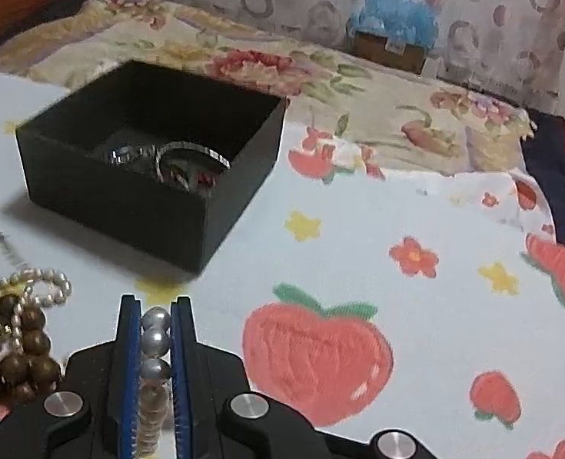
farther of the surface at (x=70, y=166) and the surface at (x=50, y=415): surface at (x=70, y=166)
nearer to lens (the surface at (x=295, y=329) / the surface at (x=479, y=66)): surface at (x=295, y=329)
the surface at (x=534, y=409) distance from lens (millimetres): 229
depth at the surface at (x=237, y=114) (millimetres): 332
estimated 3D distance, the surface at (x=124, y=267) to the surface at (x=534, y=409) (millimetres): 252
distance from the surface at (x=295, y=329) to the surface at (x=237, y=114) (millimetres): 164
